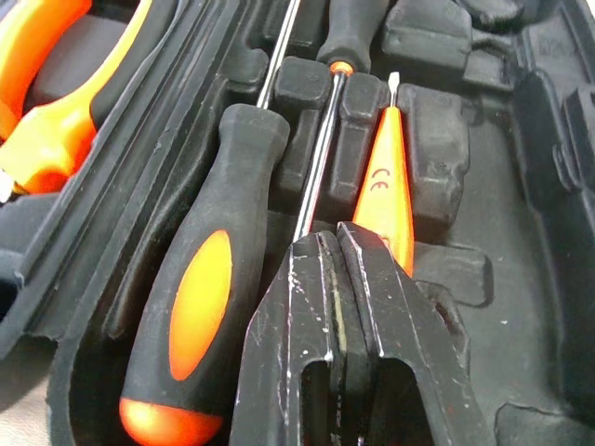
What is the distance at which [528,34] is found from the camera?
0.143m

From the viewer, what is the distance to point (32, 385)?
78mm

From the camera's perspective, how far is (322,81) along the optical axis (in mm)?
119

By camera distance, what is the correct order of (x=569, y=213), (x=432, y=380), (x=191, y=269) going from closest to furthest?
(x=432, y=380)
(x=191, y=269)
(x=569, y=213)

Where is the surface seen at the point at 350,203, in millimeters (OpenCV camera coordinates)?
(16, -6, 107)

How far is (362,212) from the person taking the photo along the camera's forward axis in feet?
0.334

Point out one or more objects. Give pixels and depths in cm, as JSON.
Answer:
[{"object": "slim orange tester screwdriver", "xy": [386, 186], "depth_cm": 10.3}]

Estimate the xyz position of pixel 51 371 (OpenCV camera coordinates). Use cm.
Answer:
(-4.7, 2.9, 7.0)

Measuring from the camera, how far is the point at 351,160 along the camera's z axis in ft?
0.363

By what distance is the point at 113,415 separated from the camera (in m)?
0.073

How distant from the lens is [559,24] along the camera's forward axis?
0.482 ft

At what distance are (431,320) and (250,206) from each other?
48 millimetres

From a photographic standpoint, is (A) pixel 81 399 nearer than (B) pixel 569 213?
Yes

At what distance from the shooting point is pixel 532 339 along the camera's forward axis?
0.100 metres

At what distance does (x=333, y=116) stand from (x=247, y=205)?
0.048 meters

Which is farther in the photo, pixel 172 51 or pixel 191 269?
pixel 172 51

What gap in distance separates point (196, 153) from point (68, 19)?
8.1 centimetres

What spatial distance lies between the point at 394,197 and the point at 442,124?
0.035 m
